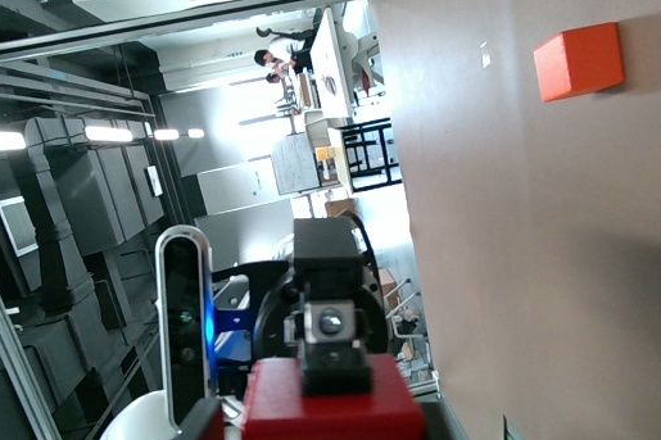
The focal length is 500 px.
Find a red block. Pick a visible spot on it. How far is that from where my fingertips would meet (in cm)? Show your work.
Where the fingertips would meet: pixel (323, 425), depth ≈ 16.4 cm
Red block: pixel (579, 62), depth ≈ 40.4 cm
Ahead = object depth - fingertip depth = 40.4 - 16.4 = 24.0 cm
Right of the fingertips ≈ 19.4 cm
Down from the fingertips ≈ -20.9 cm
Straight-line distance = √(ahead² + right² + down²) = √(24.0² + 19.4² + (-20.9)²) = 37.3 cm
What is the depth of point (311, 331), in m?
0.164
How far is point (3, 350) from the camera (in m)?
1.281
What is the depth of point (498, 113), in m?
0.661
